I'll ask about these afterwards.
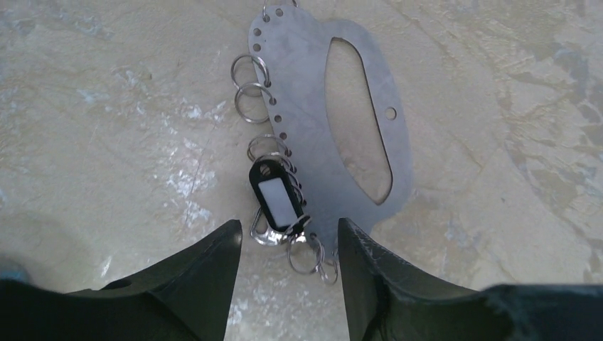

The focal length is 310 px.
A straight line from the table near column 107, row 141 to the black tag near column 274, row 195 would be 9.6 centimeters long.
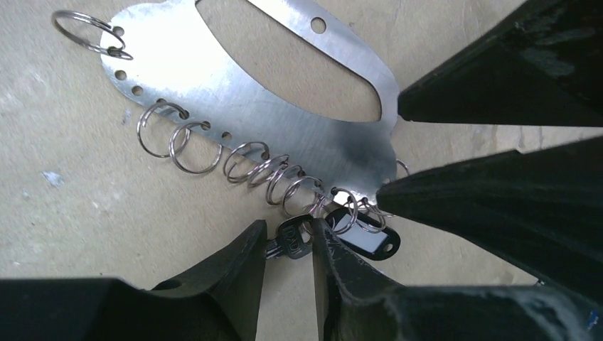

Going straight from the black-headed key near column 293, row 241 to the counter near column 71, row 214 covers 9.5 centimeters.
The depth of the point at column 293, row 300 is 16.1 centimeters.
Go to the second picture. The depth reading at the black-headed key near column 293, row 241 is 15.1 centimeters.
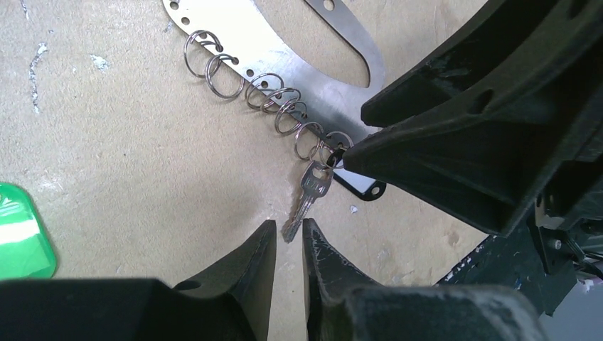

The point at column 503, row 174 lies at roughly 11.5 centimeters from the camera.
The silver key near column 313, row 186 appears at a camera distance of 18.9 centimeters.
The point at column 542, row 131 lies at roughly 9.5 centimeters from the camera.
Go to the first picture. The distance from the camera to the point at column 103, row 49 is 16.4 centimeters.
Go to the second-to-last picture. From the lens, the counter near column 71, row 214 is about 12.4 centimeters away.
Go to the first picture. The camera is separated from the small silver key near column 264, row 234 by 18.2 centimeters.
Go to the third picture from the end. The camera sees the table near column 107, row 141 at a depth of 16.6 centimeters.
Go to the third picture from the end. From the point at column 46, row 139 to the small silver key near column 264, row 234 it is 12.8 centimeters.
